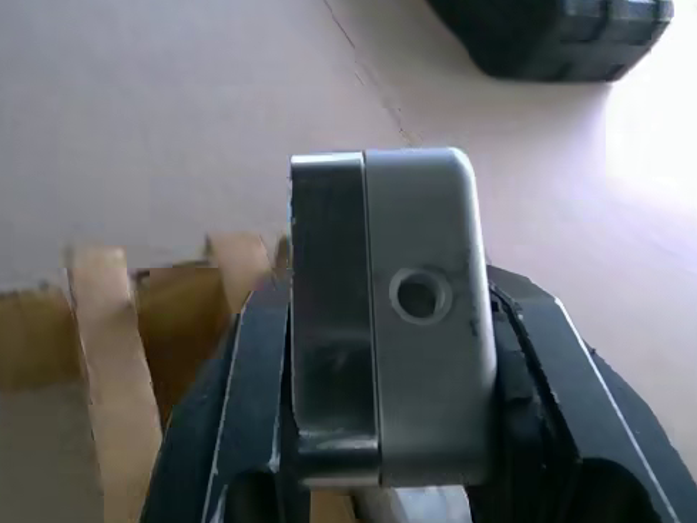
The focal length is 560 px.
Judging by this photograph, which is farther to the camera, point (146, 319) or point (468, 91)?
point (468, 91)

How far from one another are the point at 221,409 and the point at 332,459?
0.048 feet

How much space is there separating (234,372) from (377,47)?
11.86 inches

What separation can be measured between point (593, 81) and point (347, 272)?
35.4 cm

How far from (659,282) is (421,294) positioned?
252 millimetres

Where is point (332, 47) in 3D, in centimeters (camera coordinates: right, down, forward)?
(-0.9, -12.4, 32.1)

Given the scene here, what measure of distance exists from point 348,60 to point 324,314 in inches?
10.93

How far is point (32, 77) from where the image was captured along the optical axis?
24.7cm

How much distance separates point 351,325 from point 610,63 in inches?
12.28

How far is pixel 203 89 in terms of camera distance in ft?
0.90

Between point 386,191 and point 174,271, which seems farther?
point 174,271

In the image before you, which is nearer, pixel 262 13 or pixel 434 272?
pixel 434 272

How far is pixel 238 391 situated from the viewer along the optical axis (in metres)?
0.06

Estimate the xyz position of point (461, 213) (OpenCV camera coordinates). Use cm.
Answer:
(1.4, -0.6, 7.2)

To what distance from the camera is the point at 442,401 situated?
6.6cm

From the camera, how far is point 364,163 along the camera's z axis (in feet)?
0.24

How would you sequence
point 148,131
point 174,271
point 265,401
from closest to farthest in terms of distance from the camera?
point 265,401 < point 174,271 < point 148,131

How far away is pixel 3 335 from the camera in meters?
0.15

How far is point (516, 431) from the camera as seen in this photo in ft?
0.20

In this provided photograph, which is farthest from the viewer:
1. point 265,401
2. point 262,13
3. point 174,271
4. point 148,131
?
point 262,13

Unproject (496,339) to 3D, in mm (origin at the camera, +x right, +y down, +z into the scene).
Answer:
(19, 10, 73)

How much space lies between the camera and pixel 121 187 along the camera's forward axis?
0.23 meters

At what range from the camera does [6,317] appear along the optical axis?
0.15 meters
